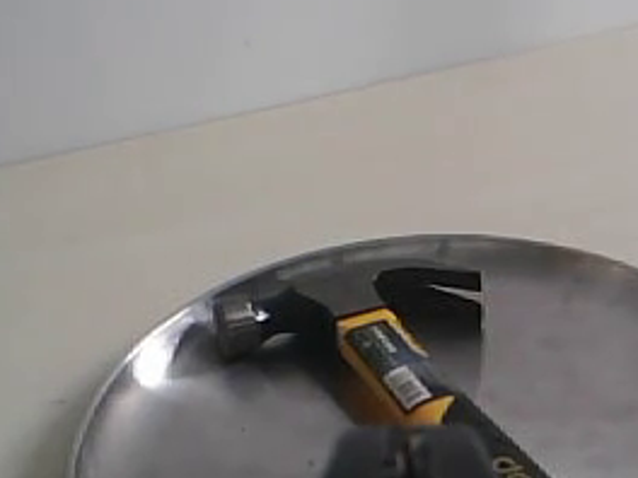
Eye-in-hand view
### Does pixel (549, 317) appear deeper in the image than pixel (404, 399)? (Y/N)
Y

### Is it more than 1.3 m from the camera to pixel (85, 119)? (Y/N)
N

### What's the z-distance of pixel (409, 237) from the camera?
approx. 0.543 m

